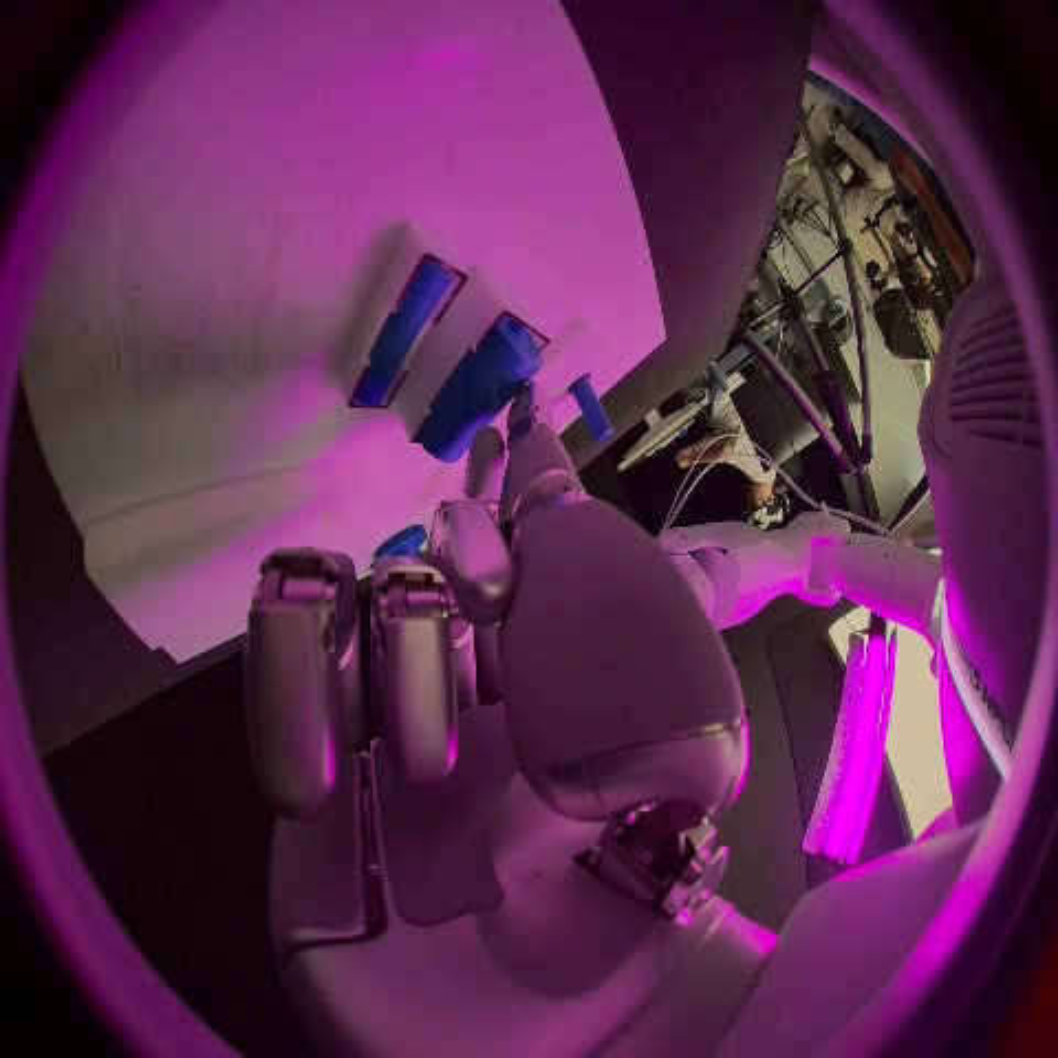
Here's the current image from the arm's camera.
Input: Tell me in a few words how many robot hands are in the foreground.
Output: One robot hand
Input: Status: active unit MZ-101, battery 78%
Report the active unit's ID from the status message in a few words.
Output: MZ-101
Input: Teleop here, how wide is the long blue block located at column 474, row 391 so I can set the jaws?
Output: About 2.3 cm.
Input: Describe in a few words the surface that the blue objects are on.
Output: A pale surface under pinkish-purple light
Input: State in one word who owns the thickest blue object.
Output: Unknown
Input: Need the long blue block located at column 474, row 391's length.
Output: 6.2 cm.
